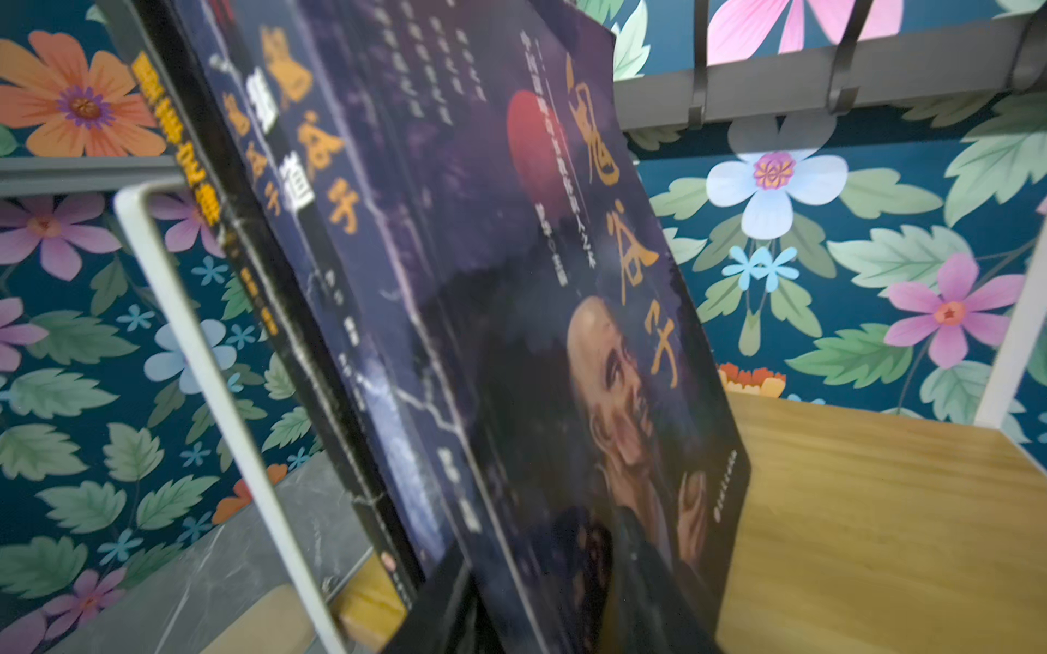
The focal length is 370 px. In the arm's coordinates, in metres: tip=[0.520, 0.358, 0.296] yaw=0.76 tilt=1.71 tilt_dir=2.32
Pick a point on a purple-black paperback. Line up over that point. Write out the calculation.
Purple-black paperback: pixel (565, 339)
Going straight down, the gripper lands at: (542, 525)
Error right in the picture: about 0.009 m
Error up in the picture: about 0.023 m
Picture right, in the arm's axes = (cos(yaw), sin(yaw)) = (cos(0.76), sin(0.76)) = (0.725, 0.689)
Picture up, in the arm's axes = (-sin(yaw), cos(yaw)) = (-0.689, 0.725)
Move = error right * picture right + error up * picture up = 0.009 * (0.725, 0.689) + 0.023 * (-0.689, 0.725) = (-0.009, 0.023) m
New position = tip + move = (0.520, 0.358) + (-0.009, 0.023) = (0.511, 0.381) m
Distance to move = sqrt((-0.009)^2 + 0.023^2) = 0.025 m
Lined up already (within 0.02 m)? 0.025 >= 0.02, so no
